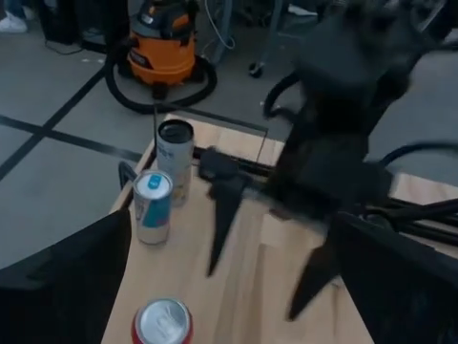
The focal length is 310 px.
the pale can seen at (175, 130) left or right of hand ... left
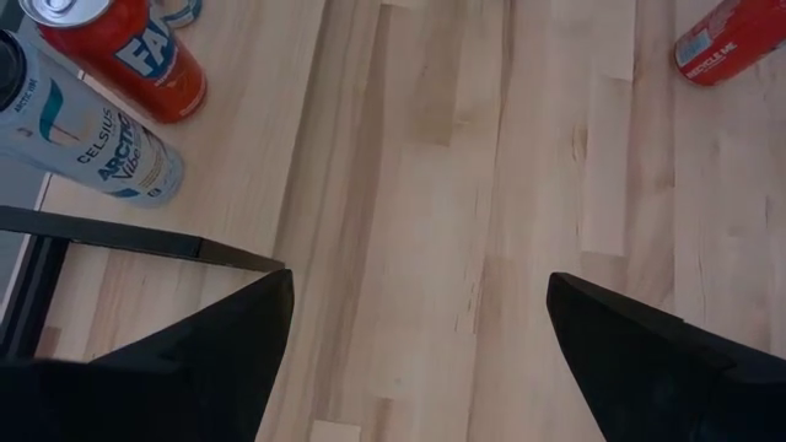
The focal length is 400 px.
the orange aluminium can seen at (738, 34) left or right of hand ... right
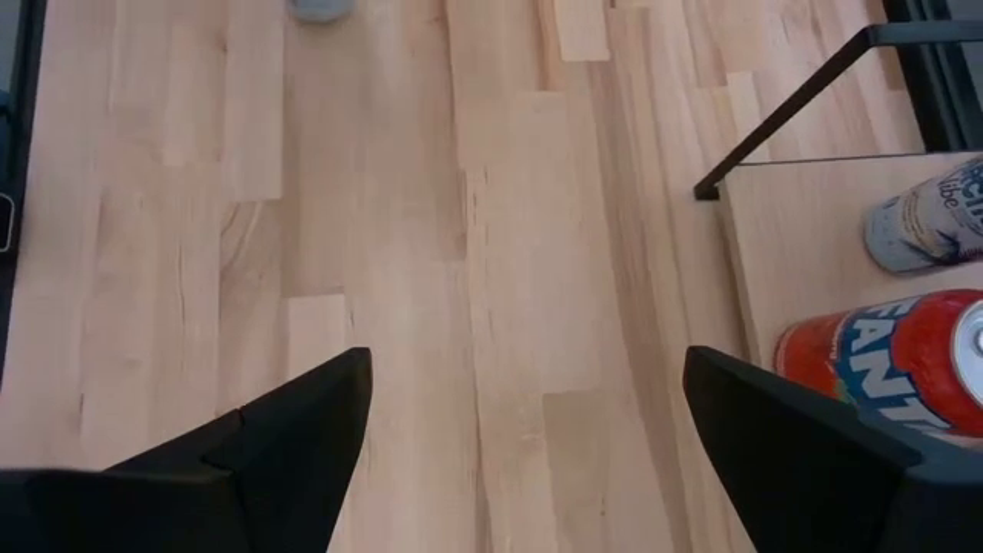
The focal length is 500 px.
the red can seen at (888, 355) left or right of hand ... right
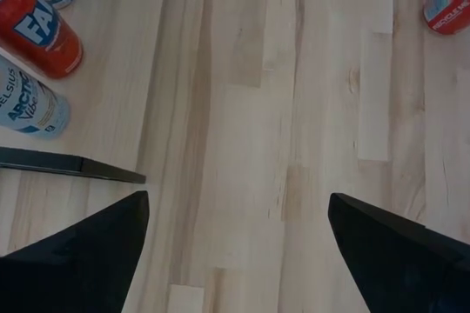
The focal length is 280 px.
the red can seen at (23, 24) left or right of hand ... left
